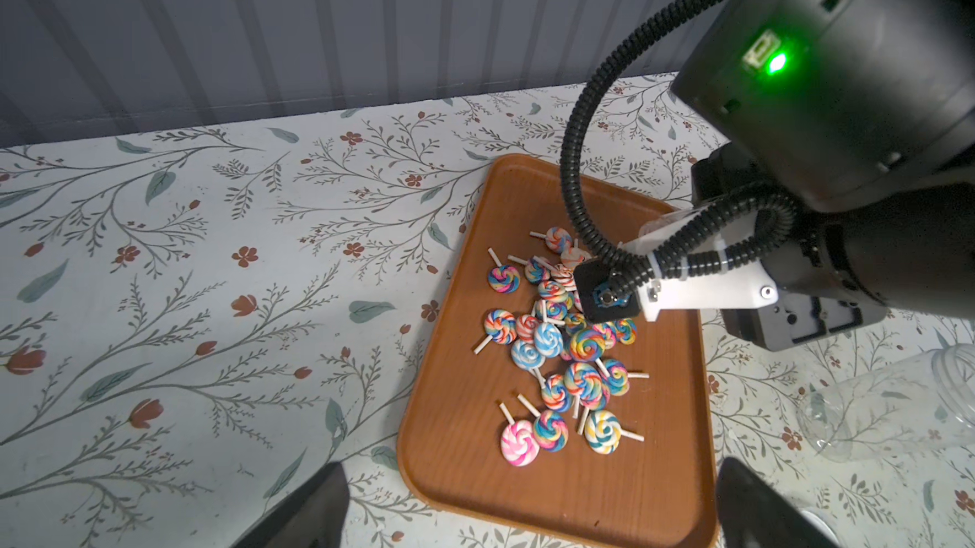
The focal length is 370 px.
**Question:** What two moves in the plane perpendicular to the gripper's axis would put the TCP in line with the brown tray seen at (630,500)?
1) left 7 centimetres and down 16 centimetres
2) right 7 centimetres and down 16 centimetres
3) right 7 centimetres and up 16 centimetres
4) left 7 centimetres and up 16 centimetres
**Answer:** 2

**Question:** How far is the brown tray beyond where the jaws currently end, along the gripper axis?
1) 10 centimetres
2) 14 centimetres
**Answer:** 1

